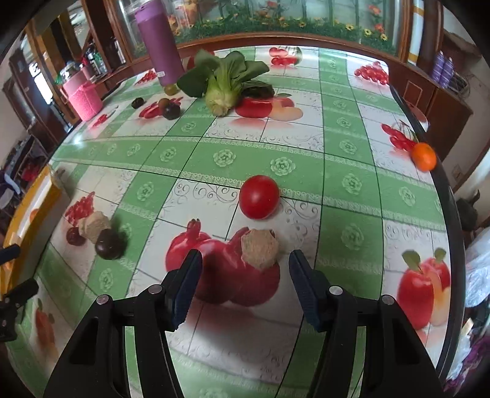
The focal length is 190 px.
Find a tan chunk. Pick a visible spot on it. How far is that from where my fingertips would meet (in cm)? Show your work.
Where the fingertips would meet: at (245, 256), depth ≈ 12.9 cm
Tan chunk: at (259, 249), depth ≈ 11.4 cm
Forward = object depth - fingertip depth = 11.4 - 12.9 = -1.5 cm
Right of the fingertips ≈ 0.9 cm
Down from the fingertips ≈ -0.9 cm
Straight-line distance = sqrt(forward^2 + right^2 + down^2) = sqrt((-1.5)^2 + 0.9^2 + (-0.9)^2) = 2.0 cm
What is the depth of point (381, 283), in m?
0.103
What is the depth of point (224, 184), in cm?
16.5
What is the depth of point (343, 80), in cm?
25.6
